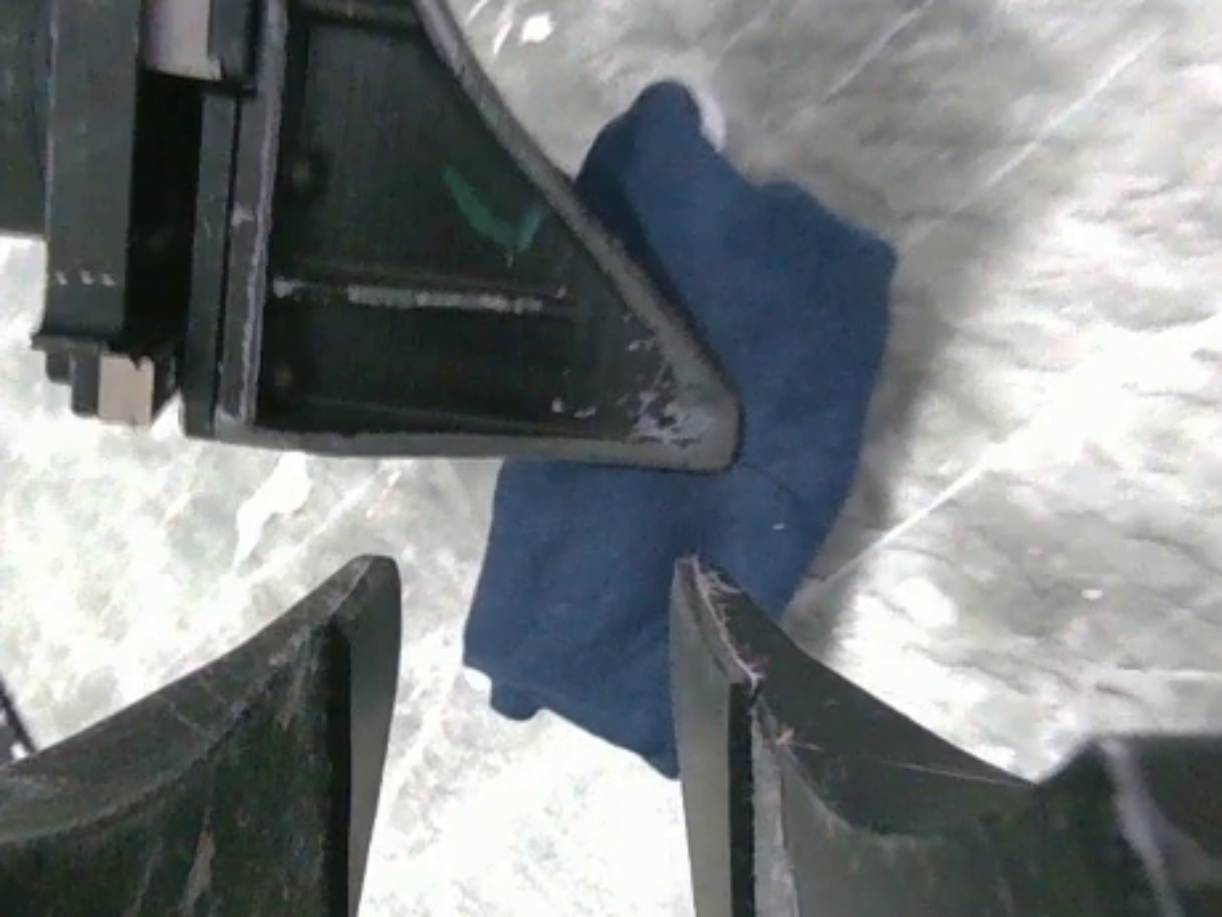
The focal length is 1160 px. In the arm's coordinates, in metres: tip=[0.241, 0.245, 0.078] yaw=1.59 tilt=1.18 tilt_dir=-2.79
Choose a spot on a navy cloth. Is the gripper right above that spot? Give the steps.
Navy cloth: at (769, 267)
Spot straight below the gripper: (793, 606)
Error right in the picture ≈ 0.016 m (measured parallel to the ground, though from here the point appears left of the landing spot)
Error up in the picture ≈ 0.050 m
Picture right, in the arm's axes = (cos(yaw), sin(yaw)) = (cos(1.59), sin(1.59)) = (-0.019, 1.000)
Picture up, in the arm's axes = (-sin(yaw), cos(yaw)) = (-1.000, -0.019)
Move = error right * picture right + error up * picture up = 0.016 * (-0.019, 1.000) + 0.050 * (-1.000, -0.019) = (-0.050, 0.015) m
New position = tip + move = (0.241, 0.245) + (-0.050, 0.015) = (0.191, 0.260) m
Length of the move = sqrt((-0.050)^2 + 0.015^2) = 0.052 m
Lined up (within 0.02 m)? 0.052 >= 0.02, so no
